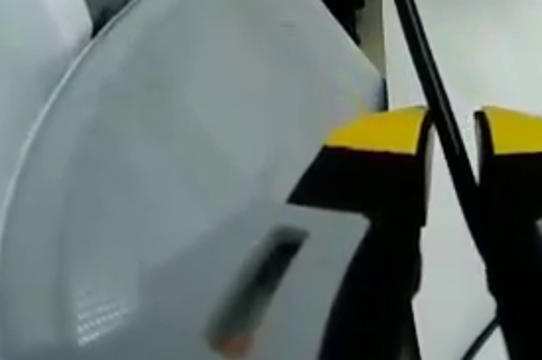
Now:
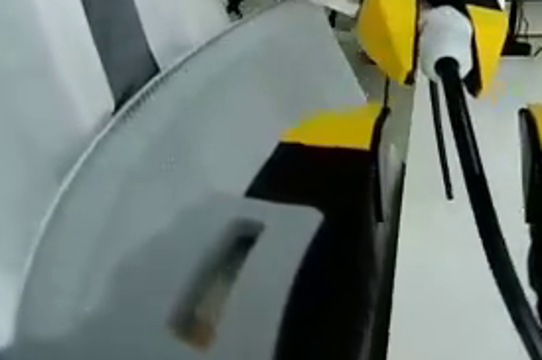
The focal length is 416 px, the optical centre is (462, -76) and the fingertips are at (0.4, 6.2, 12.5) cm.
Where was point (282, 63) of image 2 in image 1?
out of view
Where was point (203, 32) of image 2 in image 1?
out of view
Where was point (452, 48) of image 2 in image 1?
out of view
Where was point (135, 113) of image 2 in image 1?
[111, 35]
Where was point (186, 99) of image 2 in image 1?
[157, 19]
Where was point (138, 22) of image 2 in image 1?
out of view
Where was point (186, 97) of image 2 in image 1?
[157, 17]
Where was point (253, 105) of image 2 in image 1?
[222, 22]
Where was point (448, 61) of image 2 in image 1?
out of view
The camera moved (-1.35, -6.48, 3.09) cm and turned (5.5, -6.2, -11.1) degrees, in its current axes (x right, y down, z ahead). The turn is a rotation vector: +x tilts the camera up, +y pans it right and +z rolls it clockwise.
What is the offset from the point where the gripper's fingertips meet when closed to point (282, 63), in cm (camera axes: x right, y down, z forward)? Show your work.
Match in image 1: out of view, so can't triangulate
Estimated depth ≈ 30.3 cm
Right of the camera ≈ -14.6 cm
Down from the camera ≈ 11.4 cm
Offset = (right, down, depth) − fingertips = (-14.6, 11.4, 30.3) − (0.4, 6.2, 12.5) = (-15.0, 5.2, 17.8) cm
Between the fingers? no
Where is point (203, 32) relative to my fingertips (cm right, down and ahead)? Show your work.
Match in image 1: out of view, so can't triangulate
Estimated depth ≈ 26.5 cm
Right of the camera ≈ -19.7 cm
Down from the camera ≈ 8.3 cm
Offset = (right, down, depth) − fingertips = (-19.7, 8.3, 26.5) − (0.4, 6.2, 12.5) = (-20.1, 2.1, 14.0) cm
Between the fingers? no
